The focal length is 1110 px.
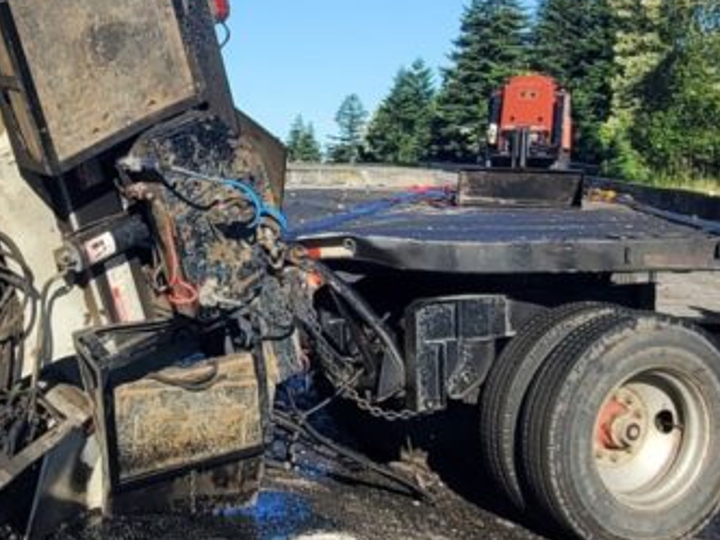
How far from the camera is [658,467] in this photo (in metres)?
4.66

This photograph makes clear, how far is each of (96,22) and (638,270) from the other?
2326 millimetres

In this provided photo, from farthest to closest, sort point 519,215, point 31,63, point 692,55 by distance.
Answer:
point 692,55 > point 519,215 > point 31,63

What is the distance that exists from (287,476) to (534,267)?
1580 millimetres

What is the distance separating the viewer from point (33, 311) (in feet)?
11.9

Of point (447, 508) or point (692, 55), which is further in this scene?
point (692, 55)

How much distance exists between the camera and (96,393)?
354 centimetres

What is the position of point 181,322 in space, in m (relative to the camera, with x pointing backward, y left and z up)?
(-3.79, 0.62, -0.18)

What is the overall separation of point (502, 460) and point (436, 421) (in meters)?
0.79

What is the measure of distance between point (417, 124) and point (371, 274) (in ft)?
180

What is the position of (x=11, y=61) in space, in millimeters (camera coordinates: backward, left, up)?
(-3434, 1110, 668)

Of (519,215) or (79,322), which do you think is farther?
(519,215)

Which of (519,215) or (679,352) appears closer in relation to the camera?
(679,352)

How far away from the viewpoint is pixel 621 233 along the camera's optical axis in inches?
187

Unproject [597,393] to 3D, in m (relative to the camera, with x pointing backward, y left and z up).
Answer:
(-4.25, -0.85, -0.45)

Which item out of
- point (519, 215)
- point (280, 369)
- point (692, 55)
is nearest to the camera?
point (280, 369)

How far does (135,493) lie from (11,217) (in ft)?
3.35

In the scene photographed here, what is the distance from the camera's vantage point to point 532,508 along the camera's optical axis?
14.2 feet

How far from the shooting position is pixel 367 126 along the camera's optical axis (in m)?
63.5

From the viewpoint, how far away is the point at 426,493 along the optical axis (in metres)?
4.89

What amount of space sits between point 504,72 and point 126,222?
168 feet

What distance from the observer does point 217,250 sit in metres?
3.87

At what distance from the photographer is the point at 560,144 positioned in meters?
26.6
